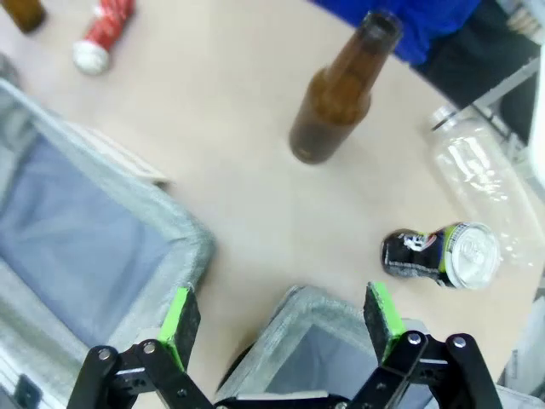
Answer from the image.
Prompt: Depth check: is the spot at pixel (x=310, y=22) in front of the dark can at (x=435, y=254) from the camera's point of view?
A. No
B. Yes
Response: A

Prompt: How far does the upright brown bottle at (x=337, y=94) lie from the point of view of this shot?
A. 22 cm
B. 36 cm
Response: A

Prompt: what depth is the spot at pixel (x=448, y=68) at
A. 41 cm
B. 24 cm
C. 71 cm
Response: C

Prompt: camera to the spot at pixel (x=77, y=395) distance pls
A. 7 cm
B. 4 cm
Response: A

Prompt: From the camera's point of view, which is nearer: the spot at pixel (x=439, y=88) or the spot at pixel (x=190, y=35)?
A. the spot at pixel (x=190, y=35)
B. the spot at pixel (x=439, y=88)
Response: A

